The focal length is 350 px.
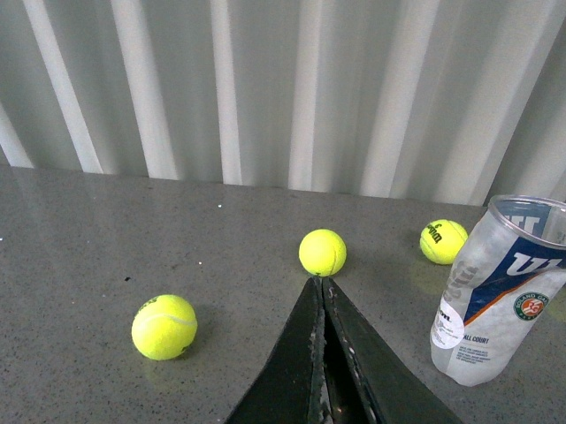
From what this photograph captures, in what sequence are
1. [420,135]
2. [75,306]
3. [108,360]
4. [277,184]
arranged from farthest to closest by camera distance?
[277,184], [420,135], [75,306], [108,360]

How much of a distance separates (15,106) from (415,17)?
729 mm

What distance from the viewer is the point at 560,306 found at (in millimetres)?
487

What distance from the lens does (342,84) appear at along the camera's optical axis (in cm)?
60.5

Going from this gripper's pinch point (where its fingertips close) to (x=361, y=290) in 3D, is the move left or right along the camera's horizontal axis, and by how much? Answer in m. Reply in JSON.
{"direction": "right", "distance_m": 0.101}

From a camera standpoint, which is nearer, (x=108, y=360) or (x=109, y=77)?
(x=108, y=360)

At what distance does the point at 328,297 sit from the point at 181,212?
0.579 m

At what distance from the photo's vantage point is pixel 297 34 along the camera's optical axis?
1.847ft

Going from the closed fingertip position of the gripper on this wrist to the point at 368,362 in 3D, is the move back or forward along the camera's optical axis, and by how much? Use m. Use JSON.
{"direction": "back", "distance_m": 0.035}

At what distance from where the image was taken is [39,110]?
2.252ft

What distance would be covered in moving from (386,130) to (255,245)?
1.029 ft

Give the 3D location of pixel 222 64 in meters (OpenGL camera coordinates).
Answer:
(-0.101, 0.254, -0.585)

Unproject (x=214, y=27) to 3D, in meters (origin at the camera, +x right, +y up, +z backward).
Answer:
(-0.108, 0.300, -0.555)

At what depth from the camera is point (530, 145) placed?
0.653 metres

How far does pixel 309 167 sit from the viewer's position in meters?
0.683

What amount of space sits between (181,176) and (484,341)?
1.971ft

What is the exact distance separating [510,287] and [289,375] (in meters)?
0.320

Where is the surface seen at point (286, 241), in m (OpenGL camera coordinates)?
(0.005, -0.039, -0.576)

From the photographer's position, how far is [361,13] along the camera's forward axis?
54.5 cm

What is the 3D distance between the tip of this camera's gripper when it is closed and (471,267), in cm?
26.3

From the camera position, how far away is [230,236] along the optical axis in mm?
581

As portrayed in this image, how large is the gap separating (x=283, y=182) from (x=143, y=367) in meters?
0.452

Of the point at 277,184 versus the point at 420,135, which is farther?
the point at 277,184

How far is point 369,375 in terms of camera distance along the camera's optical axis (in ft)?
0.209

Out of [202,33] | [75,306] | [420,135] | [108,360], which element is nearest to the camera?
[108,360]

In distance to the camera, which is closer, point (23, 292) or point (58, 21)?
point (23, 292)

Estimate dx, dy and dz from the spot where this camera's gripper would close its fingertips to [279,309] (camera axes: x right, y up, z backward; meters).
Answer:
(-0.013, -0.097, -0.353)
